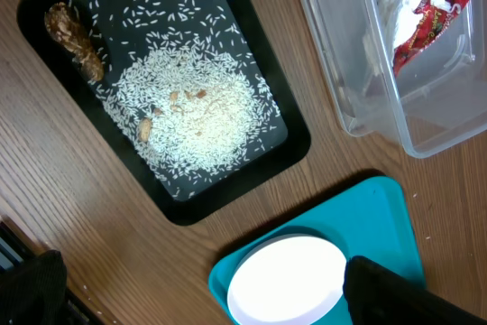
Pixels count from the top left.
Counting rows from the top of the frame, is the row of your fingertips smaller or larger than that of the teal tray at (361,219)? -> Larger
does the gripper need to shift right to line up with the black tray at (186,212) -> No
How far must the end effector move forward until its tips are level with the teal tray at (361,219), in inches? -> About 11.1 inches
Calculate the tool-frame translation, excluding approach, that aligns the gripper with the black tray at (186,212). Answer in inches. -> Left: 1.0 inches; down: 5.6 inches
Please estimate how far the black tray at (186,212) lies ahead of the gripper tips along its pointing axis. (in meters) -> About 0.230 meters
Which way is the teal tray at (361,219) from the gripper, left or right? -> Right
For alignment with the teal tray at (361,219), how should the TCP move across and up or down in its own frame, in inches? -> Right: 9.0 inches; down: 7.6 inches
